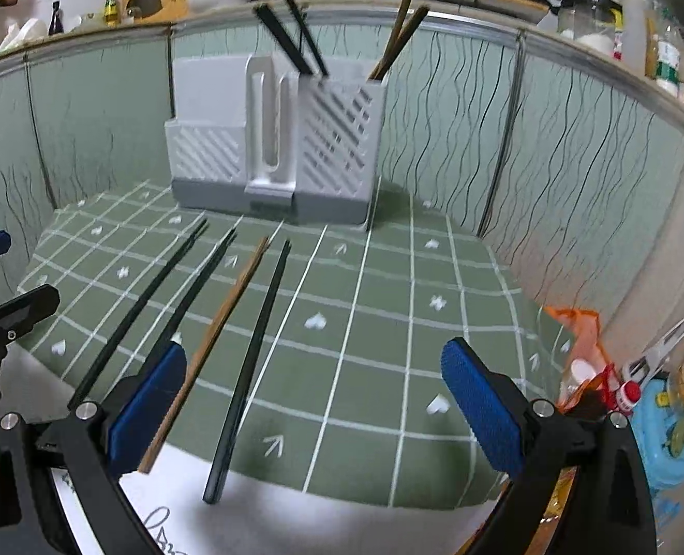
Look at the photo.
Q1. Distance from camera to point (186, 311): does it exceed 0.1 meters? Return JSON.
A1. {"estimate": true}

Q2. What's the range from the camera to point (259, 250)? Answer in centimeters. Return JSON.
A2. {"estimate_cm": 29.5}

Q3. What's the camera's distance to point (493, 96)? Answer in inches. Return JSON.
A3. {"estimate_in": 18.4}

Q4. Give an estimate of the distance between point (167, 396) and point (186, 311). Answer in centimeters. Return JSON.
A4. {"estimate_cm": 16.0}

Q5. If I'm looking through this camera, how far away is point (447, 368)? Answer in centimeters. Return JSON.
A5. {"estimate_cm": 11.5}

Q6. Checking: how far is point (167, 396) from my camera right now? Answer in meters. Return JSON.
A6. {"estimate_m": 0.087}

